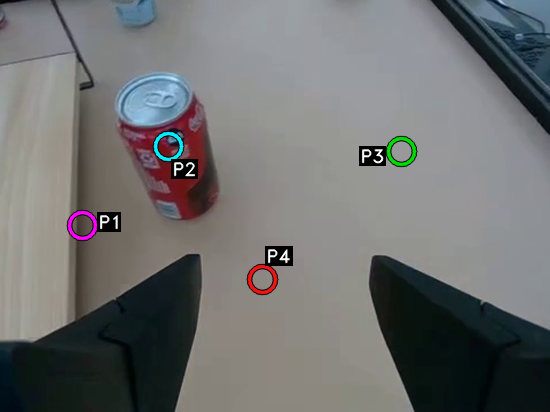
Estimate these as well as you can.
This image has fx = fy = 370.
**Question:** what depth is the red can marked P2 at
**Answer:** 250 mm

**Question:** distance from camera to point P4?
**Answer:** 305 mm

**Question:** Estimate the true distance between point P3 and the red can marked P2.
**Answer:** 245 mm

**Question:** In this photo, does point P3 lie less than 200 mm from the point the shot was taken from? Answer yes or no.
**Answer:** no

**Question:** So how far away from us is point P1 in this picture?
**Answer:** 331 mm

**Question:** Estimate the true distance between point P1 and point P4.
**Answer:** 173 mm

